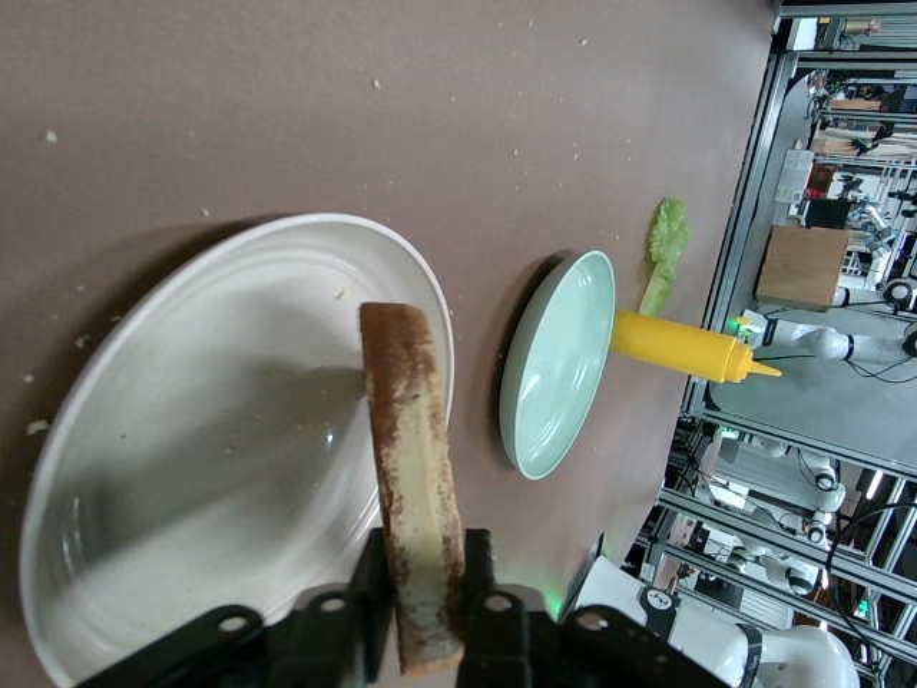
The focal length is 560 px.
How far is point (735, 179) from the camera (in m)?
1.211
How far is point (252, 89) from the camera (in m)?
0.189
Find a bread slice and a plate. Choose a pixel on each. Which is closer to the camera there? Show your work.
Bread slice: pixel (424, 536), depth ≈ 14.3 cm
Plate: pixel (205, 479), depth ≈ 20.5 cm
Comparison: 14.3 < 20.5
Closer to the camera: bread slice
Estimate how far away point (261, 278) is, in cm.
19.9
